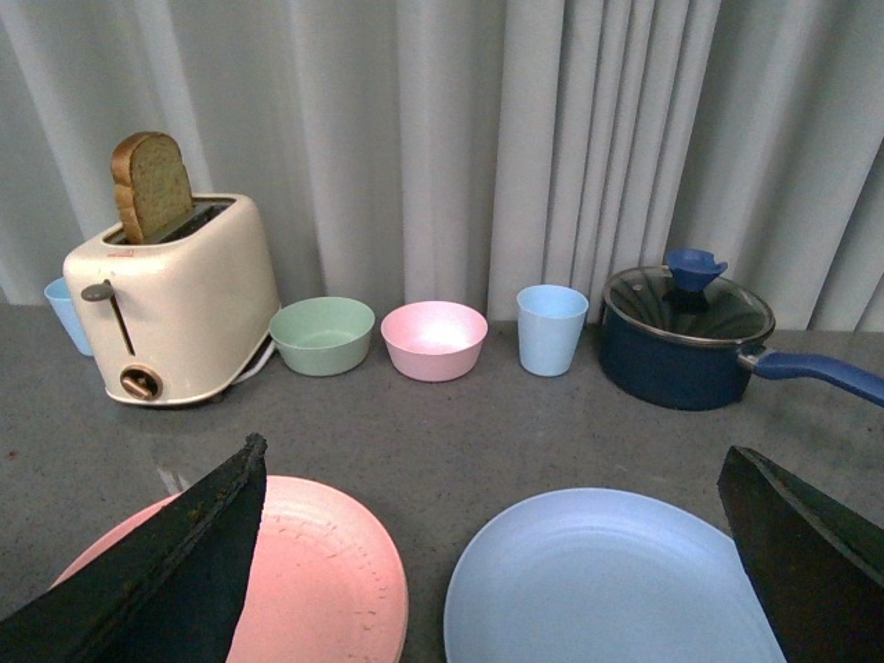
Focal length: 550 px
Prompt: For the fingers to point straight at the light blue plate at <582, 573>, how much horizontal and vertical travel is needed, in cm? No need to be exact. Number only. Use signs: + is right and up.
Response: (9, -27)

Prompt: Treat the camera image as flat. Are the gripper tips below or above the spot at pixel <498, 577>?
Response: above

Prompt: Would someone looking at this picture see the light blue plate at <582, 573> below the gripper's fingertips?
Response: yes

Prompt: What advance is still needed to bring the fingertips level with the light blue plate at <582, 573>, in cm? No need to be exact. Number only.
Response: 18

